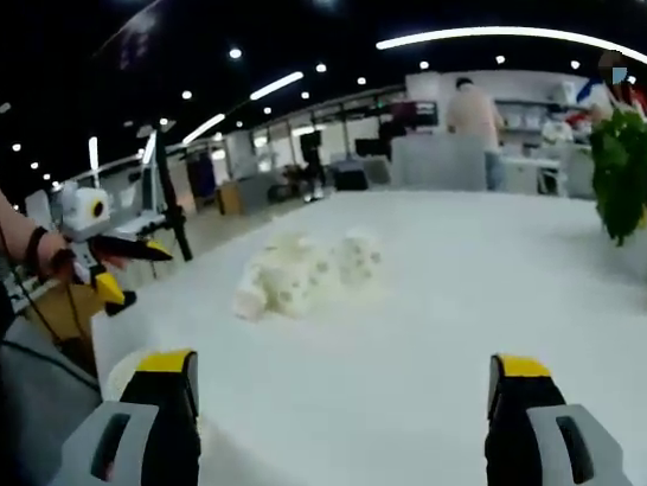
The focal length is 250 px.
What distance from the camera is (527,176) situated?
6.344 ft

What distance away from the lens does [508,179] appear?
2.083m

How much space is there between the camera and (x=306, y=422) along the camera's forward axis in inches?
7.27

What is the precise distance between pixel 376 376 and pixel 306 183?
5.381m

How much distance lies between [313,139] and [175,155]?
10.719 ft

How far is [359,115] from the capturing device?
521.7cm

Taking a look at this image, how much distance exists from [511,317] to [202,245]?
13.292 feet

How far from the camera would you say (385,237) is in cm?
58.1

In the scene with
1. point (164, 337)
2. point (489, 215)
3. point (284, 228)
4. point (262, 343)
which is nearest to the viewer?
point (262, 343)

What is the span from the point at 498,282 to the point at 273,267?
339 millimetres

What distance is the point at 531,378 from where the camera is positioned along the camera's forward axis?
6.1cm

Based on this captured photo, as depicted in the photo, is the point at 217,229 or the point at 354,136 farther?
the point at 354,136

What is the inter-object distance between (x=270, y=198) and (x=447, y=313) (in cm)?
525.5

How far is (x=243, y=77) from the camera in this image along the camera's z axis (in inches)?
143.78

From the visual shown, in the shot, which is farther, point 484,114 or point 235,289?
point 484,114

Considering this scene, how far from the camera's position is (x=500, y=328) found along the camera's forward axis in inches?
9.15

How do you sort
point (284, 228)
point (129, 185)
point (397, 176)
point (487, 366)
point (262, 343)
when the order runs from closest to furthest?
point (487, 366), point (262, 343), point (284, 228), point (397, 176), point (129, 185)

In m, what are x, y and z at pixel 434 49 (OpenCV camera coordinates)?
(1.890, -3.491, 3.167)

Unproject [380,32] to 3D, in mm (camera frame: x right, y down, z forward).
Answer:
(796, -3215, 2754)

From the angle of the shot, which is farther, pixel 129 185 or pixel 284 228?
pixel 129 185

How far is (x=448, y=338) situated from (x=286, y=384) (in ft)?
0.617

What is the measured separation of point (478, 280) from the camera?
13.36 inches

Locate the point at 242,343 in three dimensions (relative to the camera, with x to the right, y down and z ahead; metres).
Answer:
(-0.111, 0.134, 0.309)
